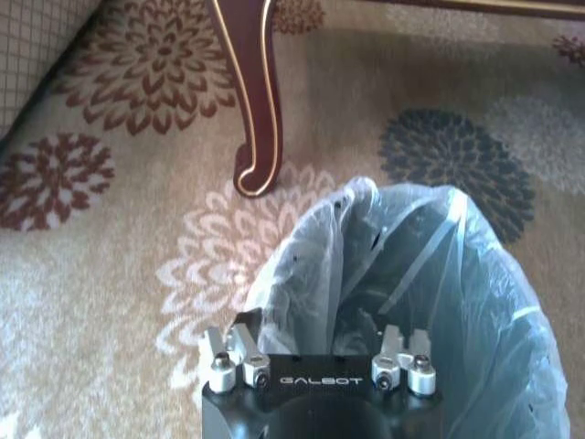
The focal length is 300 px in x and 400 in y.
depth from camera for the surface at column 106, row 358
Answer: 48.4 centimeters, roughly.
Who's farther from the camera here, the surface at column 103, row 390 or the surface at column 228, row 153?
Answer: The surface at column 228, row 153 is further.
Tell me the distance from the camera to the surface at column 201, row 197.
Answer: It's 67.2 centimeters away.
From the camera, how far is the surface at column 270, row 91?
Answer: Its depth is about 54.6 centimeters.
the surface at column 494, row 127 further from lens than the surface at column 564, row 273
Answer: yes
